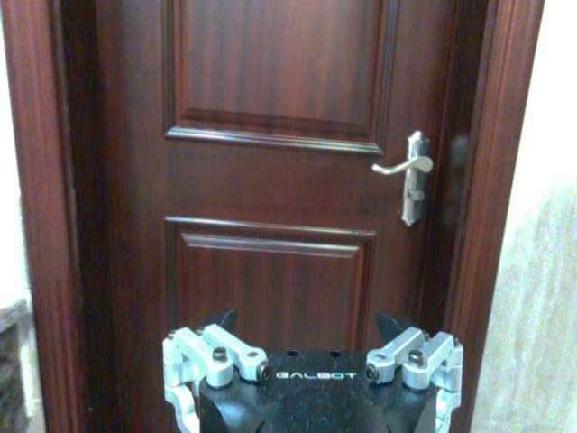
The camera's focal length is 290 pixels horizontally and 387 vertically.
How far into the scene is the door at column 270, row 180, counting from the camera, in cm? 64
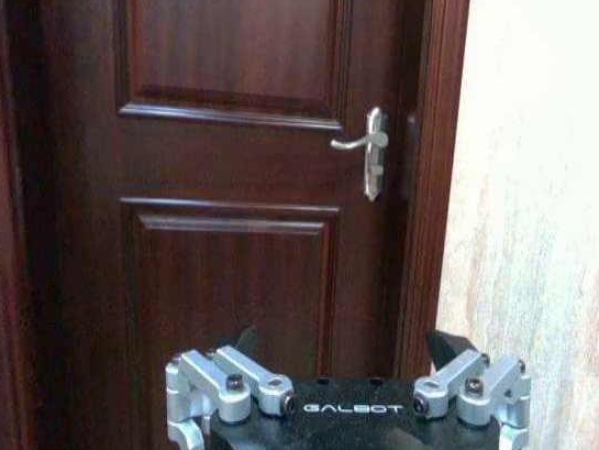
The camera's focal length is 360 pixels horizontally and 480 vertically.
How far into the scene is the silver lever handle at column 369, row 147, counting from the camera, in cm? 77
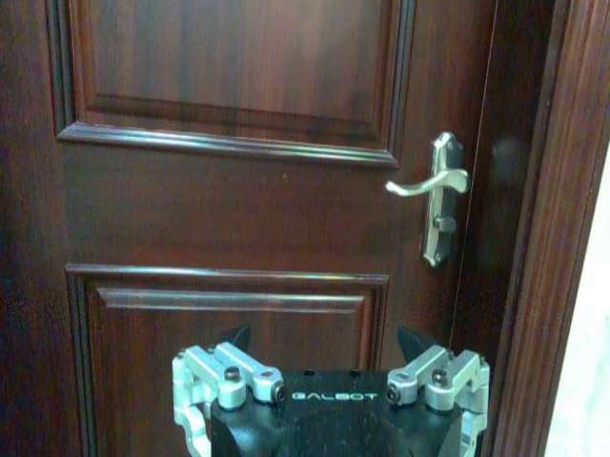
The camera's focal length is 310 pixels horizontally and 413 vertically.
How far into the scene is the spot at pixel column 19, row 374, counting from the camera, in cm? 45
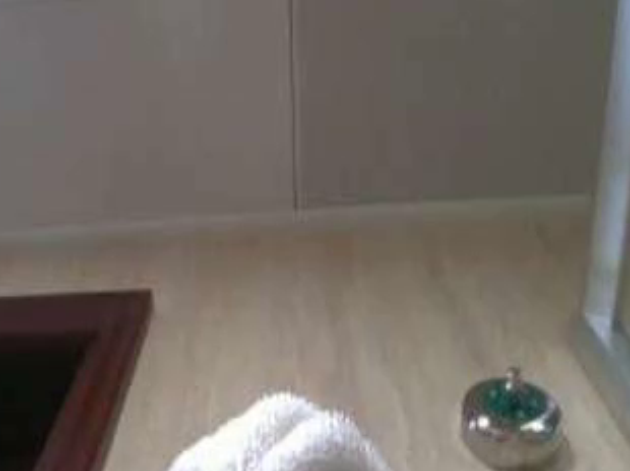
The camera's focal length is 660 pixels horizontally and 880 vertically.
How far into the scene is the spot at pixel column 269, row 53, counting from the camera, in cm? 109
